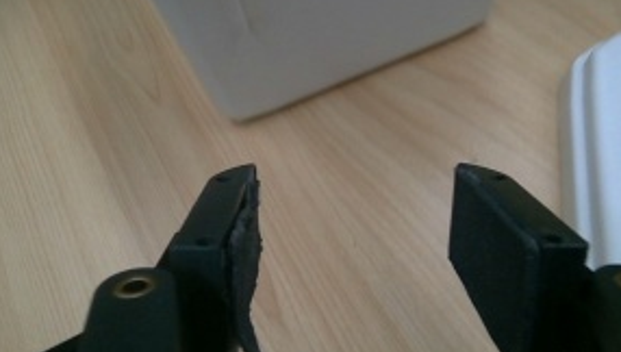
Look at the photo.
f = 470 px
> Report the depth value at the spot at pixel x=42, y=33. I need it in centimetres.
30.9 centimetres, roughly.
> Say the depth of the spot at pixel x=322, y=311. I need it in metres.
It's roughly 0.194 metres from the lens.
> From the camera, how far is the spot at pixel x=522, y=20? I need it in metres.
0.251 metres from the camera.
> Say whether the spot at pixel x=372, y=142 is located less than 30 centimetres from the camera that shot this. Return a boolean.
true
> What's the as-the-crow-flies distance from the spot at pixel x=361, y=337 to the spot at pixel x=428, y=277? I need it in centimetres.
About 3.7 centimetres apart.
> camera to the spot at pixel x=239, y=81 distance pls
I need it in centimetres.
The depth is 21.9 centimetres.
